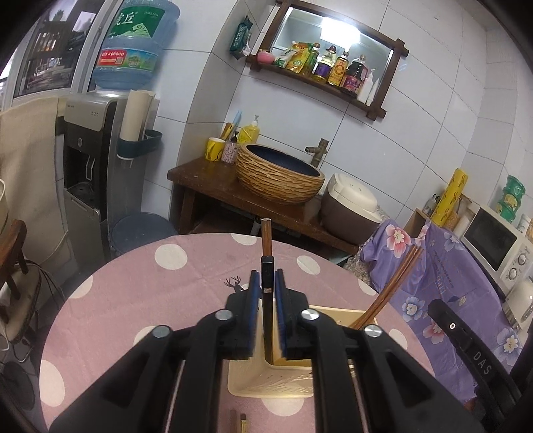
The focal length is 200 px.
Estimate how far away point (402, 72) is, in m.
0.712
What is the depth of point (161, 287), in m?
0.308
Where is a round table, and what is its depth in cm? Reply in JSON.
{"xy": [200, 276], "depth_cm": 36.4}
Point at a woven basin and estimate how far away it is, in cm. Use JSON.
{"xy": [280, 177], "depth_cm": 69.0}
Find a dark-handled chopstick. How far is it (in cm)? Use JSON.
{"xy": [266, 266], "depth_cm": 12.0}
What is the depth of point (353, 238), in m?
0.702
